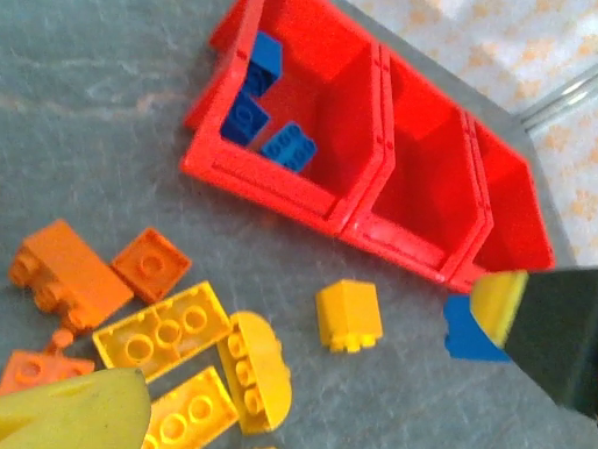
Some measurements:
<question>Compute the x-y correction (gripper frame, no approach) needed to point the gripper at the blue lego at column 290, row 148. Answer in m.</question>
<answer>left by 0.061, down by 0.031</answer>
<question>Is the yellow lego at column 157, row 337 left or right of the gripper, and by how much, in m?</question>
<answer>left by 0.105</answer>
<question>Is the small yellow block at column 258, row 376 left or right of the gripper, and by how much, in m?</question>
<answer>left by 0.058</answer>
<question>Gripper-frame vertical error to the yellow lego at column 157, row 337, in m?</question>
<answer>down by 0.079</answer>
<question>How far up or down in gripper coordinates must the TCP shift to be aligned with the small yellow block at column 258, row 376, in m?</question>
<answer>down by 0.109</answer>
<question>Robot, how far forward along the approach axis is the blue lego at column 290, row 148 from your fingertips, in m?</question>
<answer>0.268</answer>
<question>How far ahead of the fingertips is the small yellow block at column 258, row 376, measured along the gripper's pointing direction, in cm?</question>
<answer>11.2</answer>
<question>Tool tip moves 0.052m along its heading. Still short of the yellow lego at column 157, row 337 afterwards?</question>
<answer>Yep.</answer>
